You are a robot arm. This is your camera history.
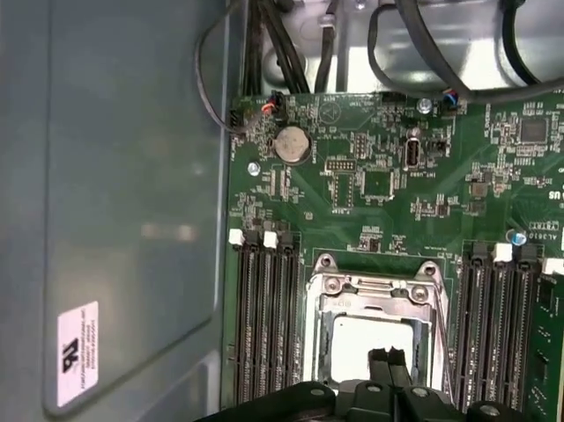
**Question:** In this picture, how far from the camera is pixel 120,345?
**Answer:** About 13.0 cm.

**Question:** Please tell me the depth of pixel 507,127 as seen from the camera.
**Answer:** About 17.1 cm.

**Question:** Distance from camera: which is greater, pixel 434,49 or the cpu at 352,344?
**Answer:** The cpu at 352,344.

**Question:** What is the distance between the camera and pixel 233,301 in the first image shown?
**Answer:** About 21.2 cm.

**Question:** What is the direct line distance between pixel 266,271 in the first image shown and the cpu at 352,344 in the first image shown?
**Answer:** About 6.2 cm.

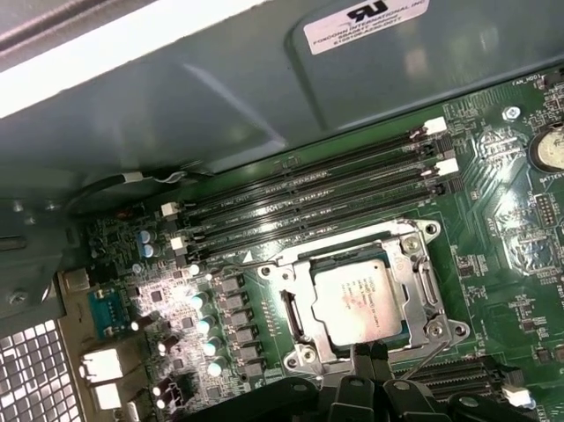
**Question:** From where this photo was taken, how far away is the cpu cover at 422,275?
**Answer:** About 17.7 cm.

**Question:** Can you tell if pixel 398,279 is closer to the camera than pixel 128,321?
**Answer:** Yes.

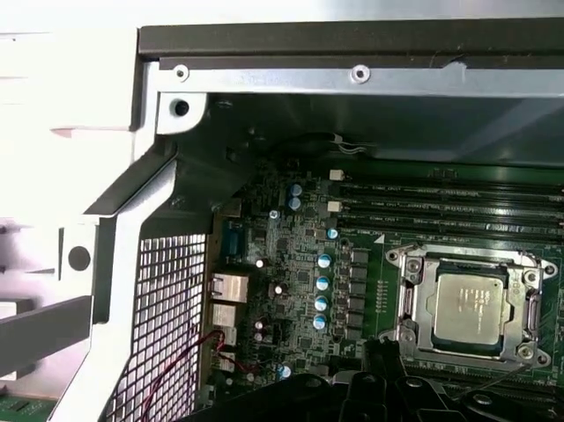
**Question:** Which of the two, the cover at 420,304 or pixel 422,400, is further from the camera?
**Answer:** The cover at 420,304.

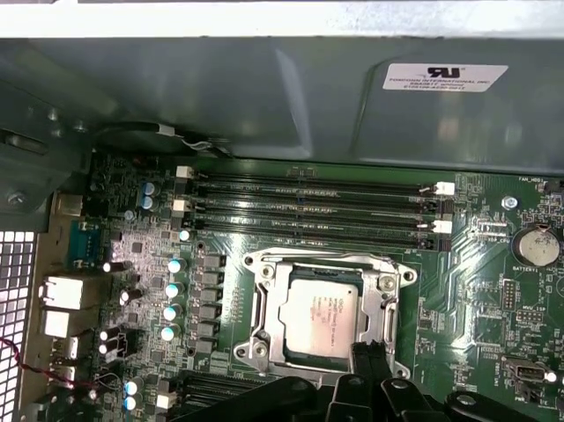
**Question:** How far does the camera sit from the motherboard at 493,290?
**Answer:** About 19.1 cm.

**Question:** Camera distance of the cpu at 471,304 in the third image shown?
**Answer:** About 21.1 cm.

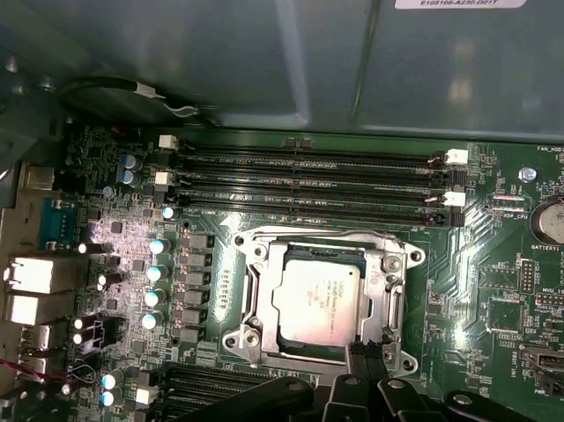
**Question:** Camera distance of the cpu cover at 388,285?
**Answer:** About 17.6 cm.

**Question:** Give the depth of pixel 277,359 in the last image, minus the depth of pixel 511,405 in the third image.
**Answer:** 8.8 cm.

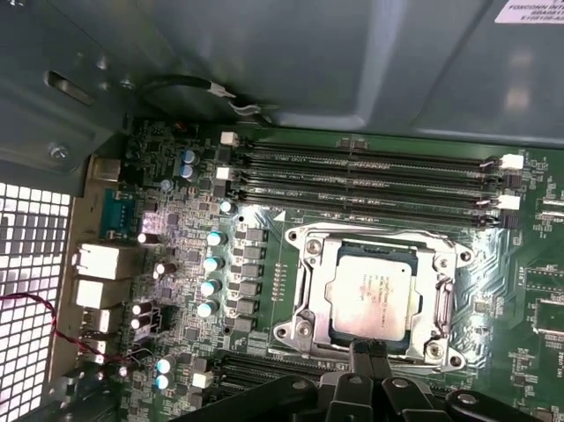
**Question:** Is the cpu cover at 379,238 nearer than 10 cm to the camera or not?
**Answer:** No.

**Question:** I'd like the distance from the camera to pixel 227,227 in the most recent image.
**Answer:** About 20.6 cm.

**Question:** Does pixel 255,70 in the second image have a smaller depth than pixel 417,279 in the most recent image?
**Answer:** Yes.

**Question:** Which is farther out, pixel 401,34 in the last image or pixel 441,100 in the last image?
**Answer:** Pixel 441,100 in the last image.

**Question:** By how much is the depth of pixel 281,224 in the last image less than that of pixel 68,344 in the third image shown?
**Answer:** 3.3 cm.

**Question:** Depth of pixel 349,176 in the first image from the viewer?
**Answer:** About 19.2 cm.

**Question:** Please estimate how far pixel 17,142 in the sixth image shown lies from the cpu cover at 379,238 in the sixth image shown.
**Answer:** About 17.1 cm.

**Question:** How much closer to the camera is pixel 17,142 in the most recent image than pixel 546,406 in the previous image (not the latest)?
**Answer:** 3.2 cm.

